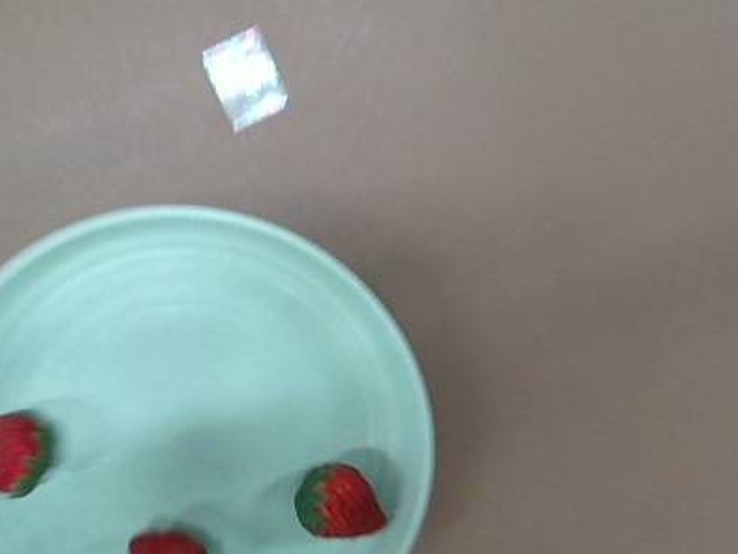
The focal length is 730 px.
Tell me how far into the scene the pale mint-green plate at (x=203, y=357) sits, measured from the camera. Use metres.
0.301
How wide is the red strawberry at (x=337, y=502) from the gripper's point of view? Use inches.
1.3
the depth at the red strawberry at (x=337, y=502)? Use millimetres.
287
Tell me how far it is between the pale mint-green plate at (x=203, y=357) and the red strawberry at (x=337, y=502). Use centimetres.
7.9
